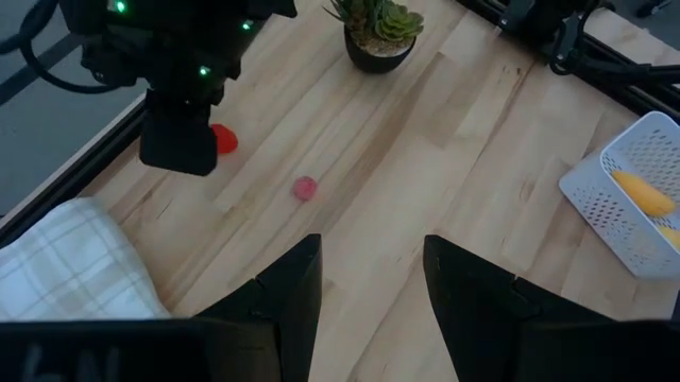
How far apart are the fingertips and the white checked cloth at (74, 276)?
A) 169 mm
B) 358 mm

B) 358 mm

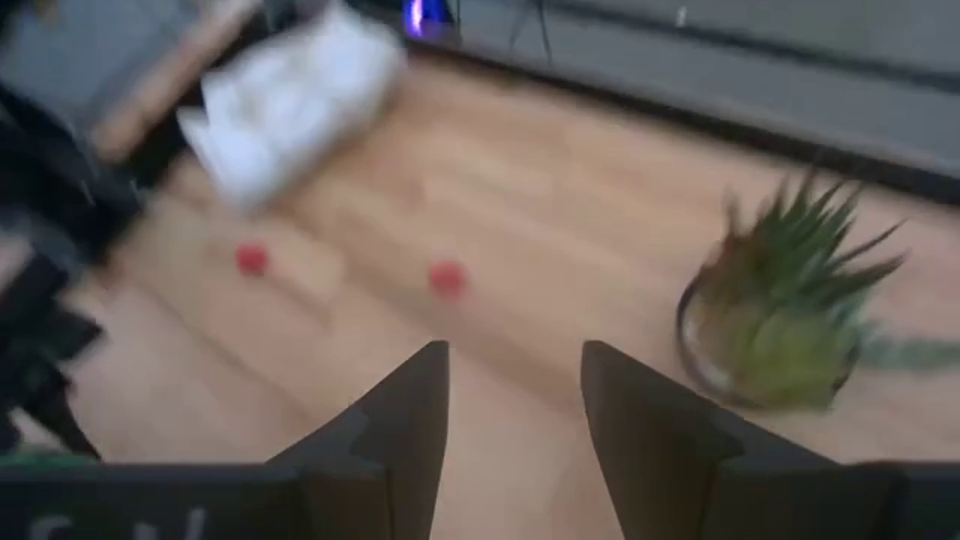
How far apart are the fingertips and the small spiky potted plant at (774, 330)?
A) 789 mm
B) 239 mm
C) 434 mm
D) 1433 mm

B) 239 mm

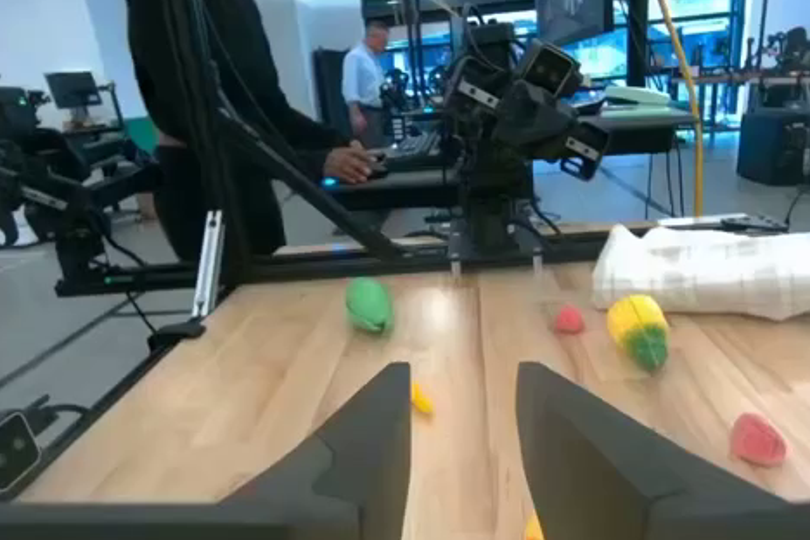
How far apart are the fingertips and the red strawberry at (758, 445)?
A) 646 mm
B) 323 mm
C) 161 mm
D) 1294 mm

B) 323 mm

